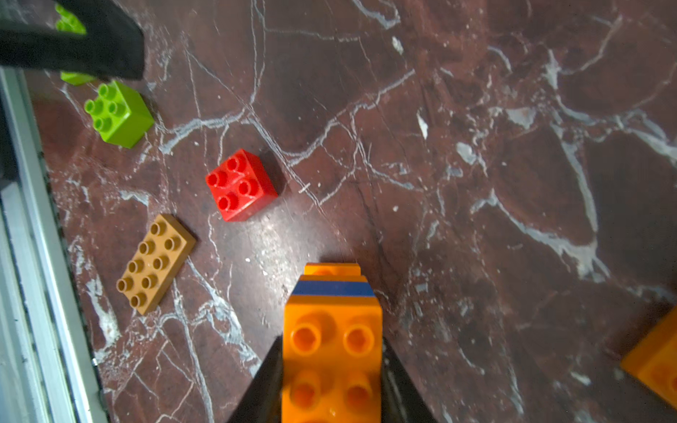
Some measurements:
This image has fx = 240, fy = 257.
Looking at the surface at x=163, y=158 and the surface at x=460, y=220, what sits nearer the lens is the surface at x=460, y=220.
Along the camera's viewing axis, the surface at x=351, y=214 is 6.0 in out.
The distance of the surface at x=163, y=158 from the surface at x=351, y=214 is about 6.0 in.
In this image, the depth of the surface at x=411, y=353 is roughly 5.6 in.
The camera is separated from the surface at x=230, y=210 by 5.8 in.
